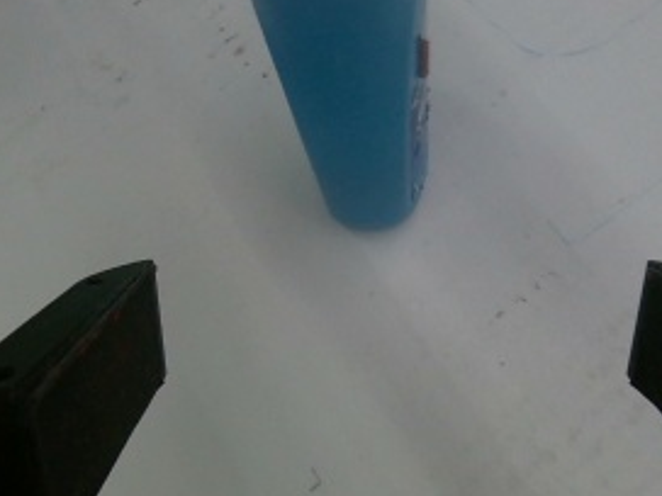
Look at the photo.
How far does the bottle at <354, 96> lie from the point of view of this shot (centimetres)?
15.5 centimetres
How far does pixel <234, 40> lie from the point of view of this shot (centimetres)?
29.4 centimetres
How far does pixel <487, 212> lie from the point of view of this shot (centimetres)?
24.4 centimetres
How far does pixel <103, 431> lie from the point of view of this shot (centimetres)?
7.7 centimetres
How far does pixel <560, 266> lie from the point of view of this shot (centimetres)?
23.2 centimetres
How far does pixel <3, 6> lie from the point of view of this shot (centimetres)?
32.5 centimetres
